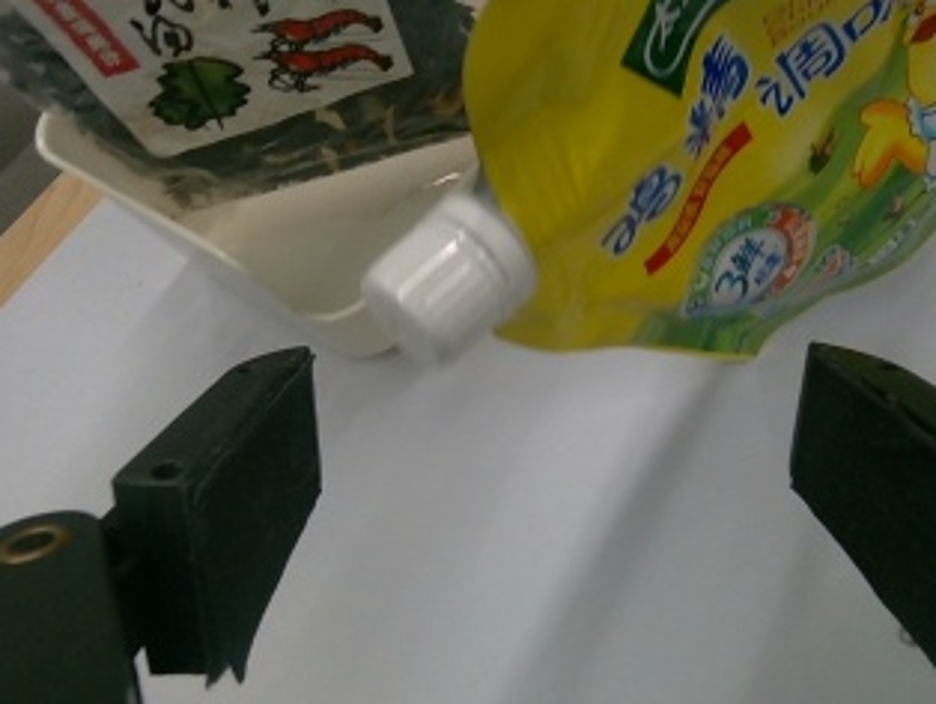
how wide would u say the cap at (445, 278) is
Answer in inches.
~0.9 in
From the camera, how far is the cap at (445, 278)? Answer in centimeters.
~9.4 cm
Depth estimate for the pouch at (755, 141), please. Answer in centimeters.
~13.6 cm
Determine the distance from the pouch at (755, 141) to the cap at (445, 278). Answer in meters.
~0.083 m
